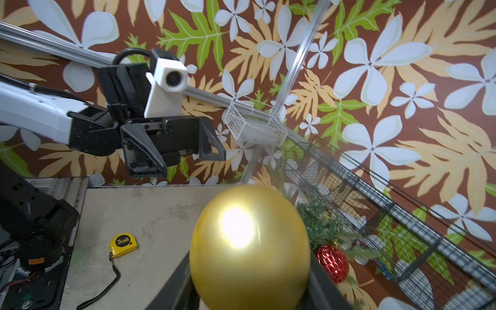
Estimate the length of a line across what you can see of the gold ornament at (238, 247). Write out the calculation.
Real span ~ 5.1 cm
Edge pixels: (190, 247), (309, 247)
Apparent span = 309 - 190 = 119 px
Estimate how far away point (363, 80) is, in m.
0.61
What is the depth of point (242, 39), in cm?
66.6
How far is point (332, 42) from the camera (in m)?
0.71
